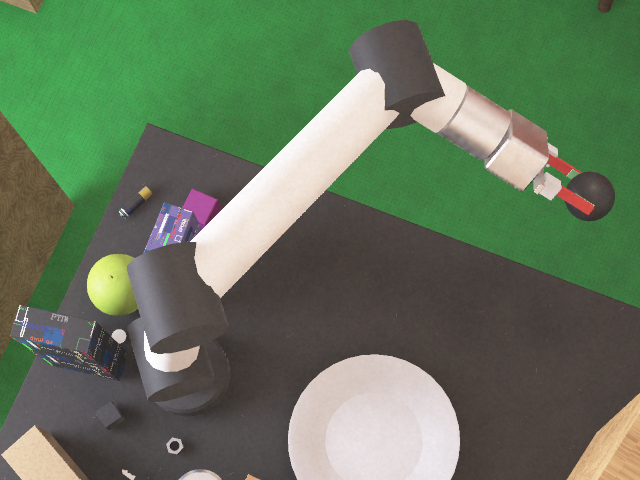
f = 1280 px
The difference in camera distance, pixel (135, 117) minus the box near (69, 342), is 4 feet.
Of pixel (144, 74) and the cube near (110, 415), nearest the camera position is the cube near (110, 415).
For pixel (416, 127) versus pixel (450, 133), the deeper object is pixel (416, 127).
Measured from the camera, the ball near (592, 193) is 5 feet away.
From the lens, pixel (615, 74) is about 8 feet away.
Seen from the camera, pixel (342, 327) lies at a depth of 5 feet.
